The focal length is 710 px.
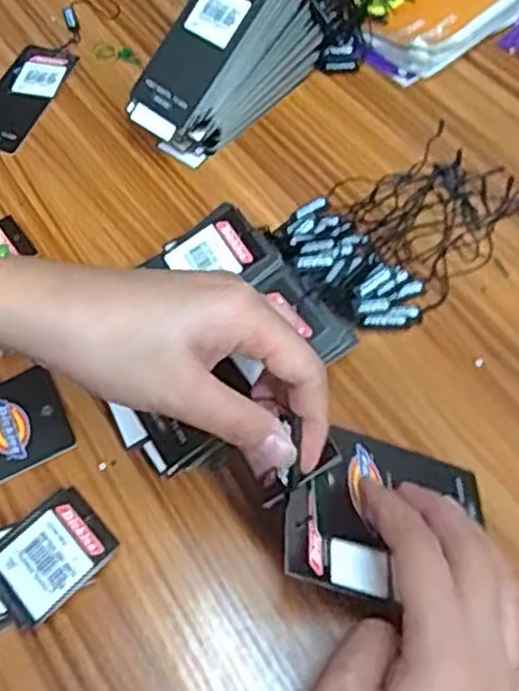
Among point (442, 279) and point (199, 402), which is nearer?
point (199, 402)

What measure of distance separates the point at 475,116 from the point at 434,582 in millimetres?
353

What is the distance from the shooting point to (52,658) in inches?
13.67

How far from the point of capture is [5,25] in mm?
575

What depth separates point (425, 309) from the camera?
0.438m

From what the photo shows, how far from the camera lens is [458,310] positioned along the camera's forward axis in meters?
0.442

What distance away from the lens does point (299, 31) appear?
18.48 inches

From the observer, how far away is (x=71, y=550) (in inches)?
14.04

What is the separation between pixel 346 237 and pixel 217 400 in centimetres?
20.4

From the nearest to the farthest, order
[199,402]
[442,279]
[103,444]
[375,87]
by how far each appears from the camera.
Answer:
[199,402]
[103,444]
[442,279]
[375,87]

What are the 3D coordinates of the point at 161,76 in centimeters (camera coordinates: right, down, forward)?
(-6.2, -17.5, 43.7)

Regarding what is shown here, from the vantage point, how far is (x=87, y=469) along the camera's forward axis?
0.384m

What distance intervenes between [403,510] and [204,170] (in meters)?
0.268

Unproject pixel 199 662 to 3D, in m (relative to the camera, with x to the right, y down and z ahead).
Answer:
(-0.029, 0.136, 0.353)

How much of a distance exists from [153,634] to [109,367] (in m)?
0.150

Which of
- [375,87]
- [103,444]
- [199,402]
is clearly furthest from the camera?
[375,87]

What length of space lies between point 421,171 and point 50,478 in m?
0.306

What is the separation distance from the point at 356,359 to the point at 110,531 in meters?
0.160

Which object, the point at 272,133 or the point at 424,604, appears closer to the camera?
the point at 424,604

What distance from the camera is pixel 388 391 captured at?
0.417m

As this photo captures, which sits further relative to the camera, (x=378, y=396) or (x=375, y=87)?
(x=375, y=87)

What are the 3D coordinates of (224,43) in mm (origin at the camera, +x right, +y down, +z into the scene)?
(-21, -192, 428)

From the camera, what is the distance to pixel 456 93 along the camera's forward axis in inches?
20.77
